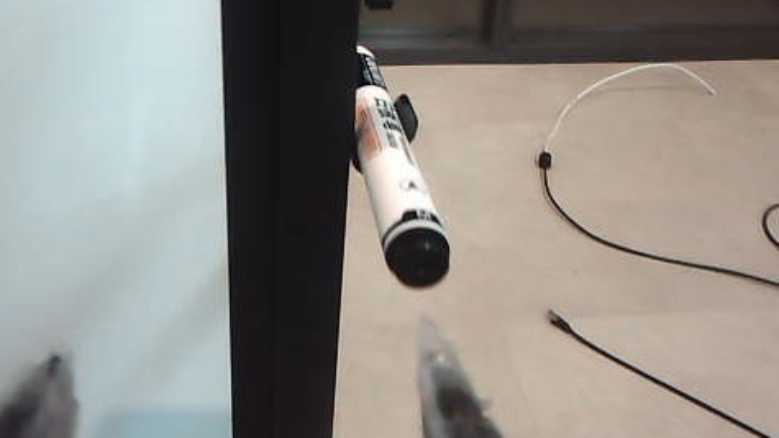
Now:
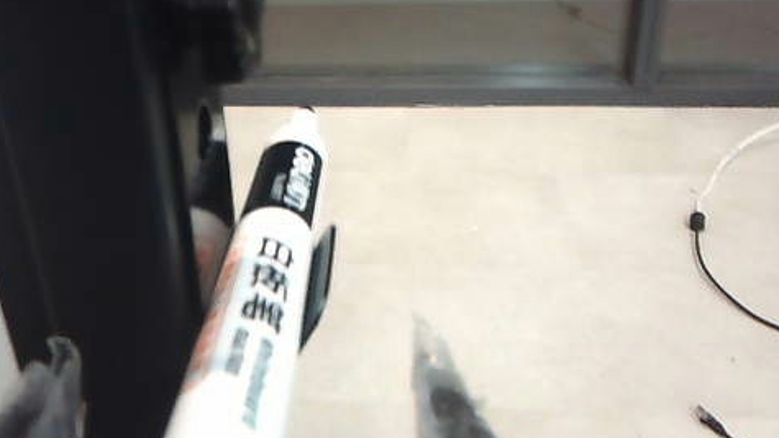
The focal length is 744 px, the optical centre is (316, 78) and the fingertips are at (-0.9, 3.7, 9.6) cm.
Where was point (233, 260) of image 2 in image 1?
[362, 108]
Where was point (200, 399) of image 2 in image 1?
[385, 157]
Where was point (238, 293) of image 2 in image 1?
[378, 120]
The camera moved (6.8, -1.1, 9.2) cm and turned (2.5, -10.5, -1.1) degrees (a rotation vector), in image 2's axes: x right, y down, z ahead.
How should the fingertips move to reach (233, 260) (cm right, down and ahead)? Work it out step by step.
Same point in image 1: (362, 108)
Lens distortion: small
Without the rotation = (362, 108) rotated by (-2.5, 10.5, 1.1) degrees = (501, 144)
Disparity in x = 501 − 233 = 268 px
Pixels from centre = 501 − 316 = 185 px
Depth = (focal length × move right − pixels from centre × move ahead) / disparity = (744 × 6.8 − 185 × 9.2) / 268 = (5059.2 − 1702) / 268 = 3357.2 / 268 = 12.5 cm
Right of the camera = (x − centre x) × depth / focal length = (233 − 316) × 12.5 / 744 = -1.4 cm
Down from the camera = (y − centre y) × depth / focal length = (260 − 78) × 12.5 / 744 = 3.1 cm
From the fingertips = (right, down, depth) − fingertips = (-1.4, 3.1, 12.5) − (-0.9, 3.7, 9.6) = (-0.5, -0.6, 2.9) cm
Would closing now pinch that exact spot? no
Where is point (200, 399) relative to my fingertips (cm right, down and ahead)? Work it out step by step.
Same point in image 1: (385, 157)
Lens distortion: small
Without the rotation = (385, 157) rotated by (-2.5, 10.5, 1.1) degrees = (525, 196)
Disparity in x = 525 − 200 = 325 px
Pixels from centre = 525 − 316 = 209 px
Depth = (focal length × move right − pixels from centre × move ahead) / disparity = (744 × 6.8 − 209 × 9.2) / 325 = (5059.2 − 1922.8) / 325 = 3136.4 / 325 = 9.7 cm
Right of the camera = (x − centre x) × depth / focal length = (200 − 316) × 9.7 / 744 = -1.5 cm
Down from the camera = (y − centre y) × depth / focal length = (399 − 78) × 9.7 / 744 = 4.2 cm
From the fingertips = (right, down, depth) − fingertips = (-1.5, 4.2, 9.7) − (-0.9, 3.7, 9.6) = (-0.6, 0.5, 0.1) cm
Would closing now pinch that exact spot? yes
